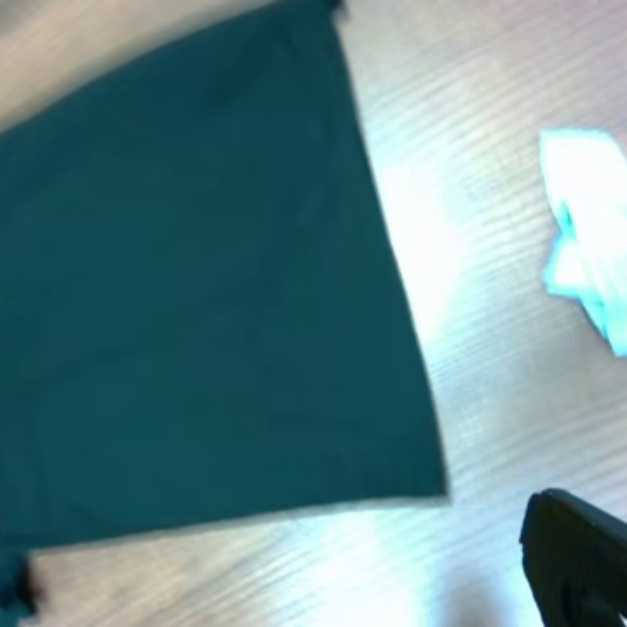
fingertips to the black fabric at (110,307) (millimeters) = 430
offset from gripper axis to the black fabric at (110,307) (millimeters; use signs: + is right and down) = -134, 134
